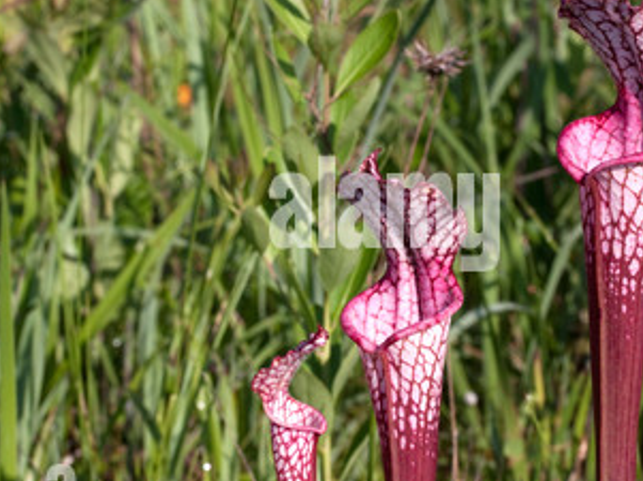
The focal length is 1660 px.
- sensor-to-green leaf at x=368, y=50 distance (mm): 998
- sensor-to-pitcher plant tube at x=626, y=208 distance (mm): 802
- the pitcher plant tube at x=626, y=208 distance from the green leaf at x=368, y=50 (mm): 253
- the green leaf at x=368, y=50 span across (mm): 19
